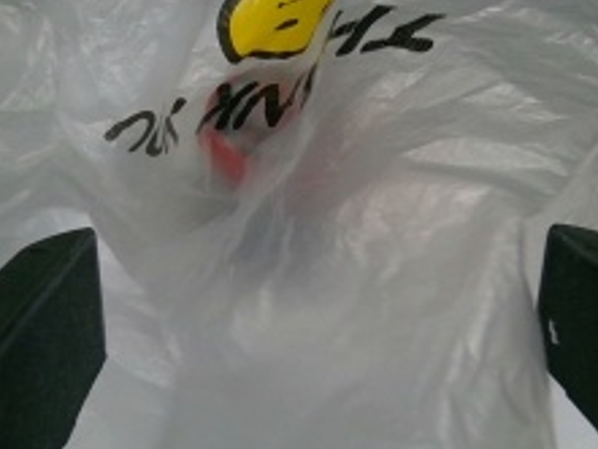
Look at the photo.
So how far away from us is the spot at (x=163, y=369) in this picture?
23.5 cm
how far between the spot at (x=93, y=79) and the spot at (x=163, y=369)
16.0 cm
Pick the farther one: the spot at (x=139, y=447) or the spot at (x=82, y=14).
The spot at (x=82, y=14)
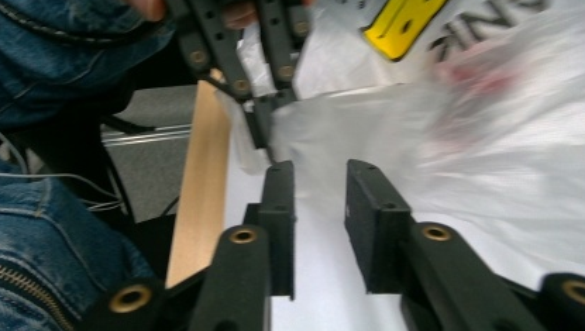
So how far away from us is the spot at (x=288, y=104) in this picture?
17.3 cm
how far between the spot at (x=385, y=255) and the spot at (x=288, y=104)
11.3 cm
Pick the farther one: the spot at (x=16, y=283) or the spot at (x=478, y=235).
The spot at (x=478, y=235)
